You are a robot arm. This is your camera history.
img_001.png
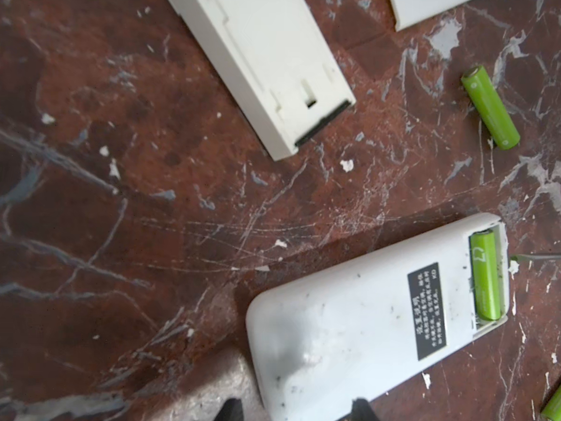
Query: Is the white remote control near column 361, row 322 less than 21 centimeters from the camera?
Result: yes
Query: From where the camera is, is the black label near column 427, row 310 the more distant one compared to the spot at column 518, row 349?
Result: no
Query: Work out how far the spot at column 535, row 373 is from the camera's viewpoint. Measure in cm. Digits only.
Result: 19.1
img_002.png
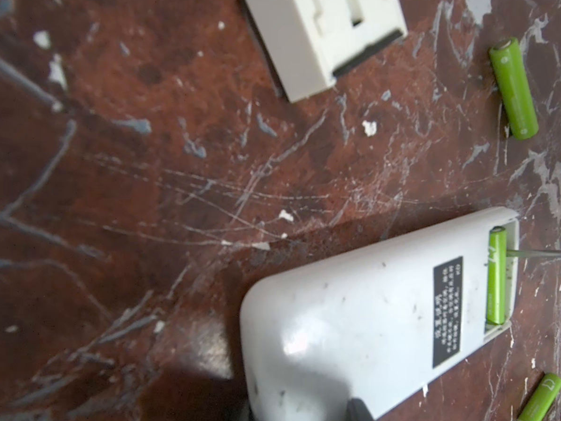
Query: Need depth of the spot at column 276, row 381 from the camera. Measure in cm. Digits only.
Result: 7.8
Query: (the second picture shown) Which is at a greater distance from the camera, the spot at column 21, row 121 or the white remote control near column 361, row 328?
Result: white remote control near column 361, row 328
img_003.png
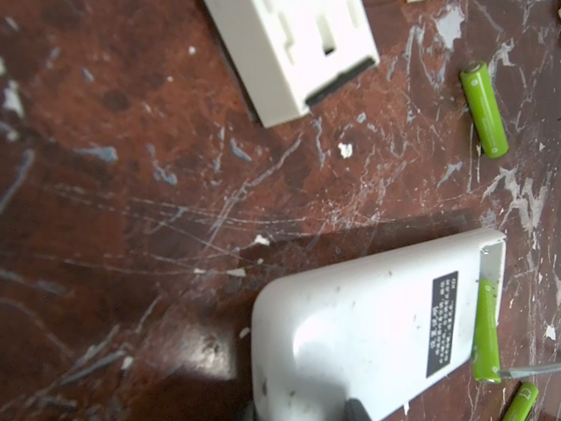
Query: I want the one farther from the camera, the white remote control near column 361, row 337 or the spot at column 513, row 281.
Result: spot at column 513, row 281
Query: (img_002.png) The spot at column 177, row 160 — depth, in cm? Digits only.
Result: 8.0
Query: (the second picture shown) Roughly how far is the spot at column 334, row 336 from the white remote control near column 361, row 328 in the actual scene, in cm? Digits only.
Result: 1.0
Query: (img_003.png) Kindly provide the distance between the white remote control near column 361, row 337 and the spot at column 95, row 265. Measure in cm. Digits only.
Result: 7.0
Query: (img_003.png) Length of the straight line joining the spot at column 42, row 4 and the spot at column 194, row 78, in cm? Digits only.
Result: 3.0
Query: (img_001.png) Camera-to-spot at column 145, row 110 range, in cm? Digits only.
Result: 10.6
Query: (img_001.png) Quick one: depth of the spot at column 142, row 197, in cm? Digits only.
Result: 10.6
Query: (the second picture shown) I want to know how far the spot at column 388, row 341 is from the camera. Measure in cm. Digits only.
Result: 9.6
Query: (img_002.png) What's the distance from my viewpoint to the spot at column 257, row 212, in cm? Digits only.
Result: 9.1
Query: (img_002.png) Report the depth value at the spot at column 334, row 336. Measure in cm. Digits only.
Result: 8.5
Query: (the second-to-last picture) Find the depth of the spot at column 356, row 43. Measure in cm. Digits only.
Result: 7.6
